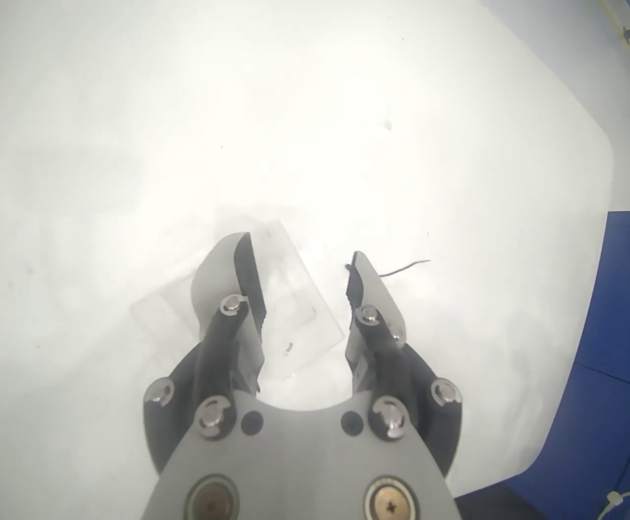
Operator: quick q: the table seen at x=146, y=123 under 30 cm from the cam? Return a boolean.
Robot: True
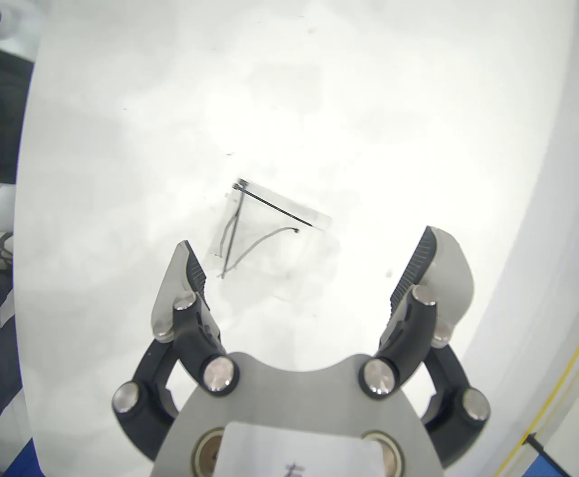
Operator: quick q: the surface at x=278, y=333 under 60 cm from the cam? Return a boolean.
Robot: True
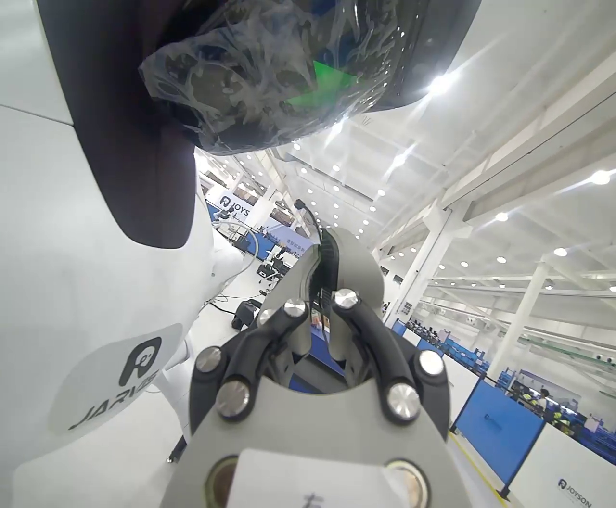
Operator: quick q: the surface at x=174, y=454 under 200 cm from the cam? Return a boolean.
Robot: True
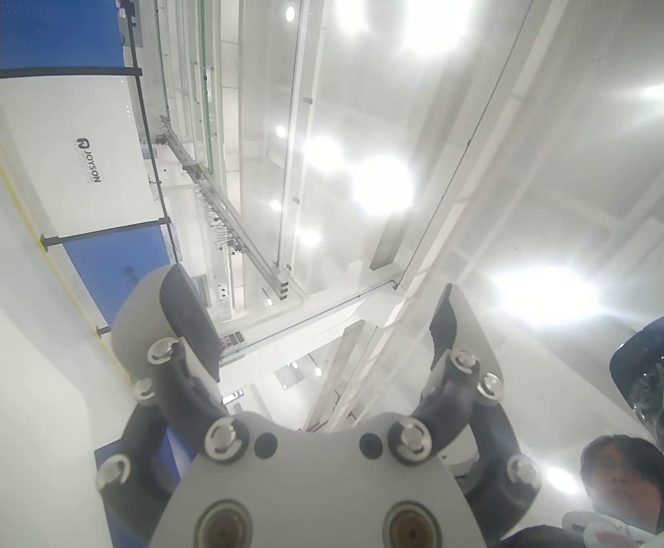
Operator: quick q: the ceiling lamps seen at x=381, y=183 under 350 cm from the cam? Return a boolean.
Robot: False
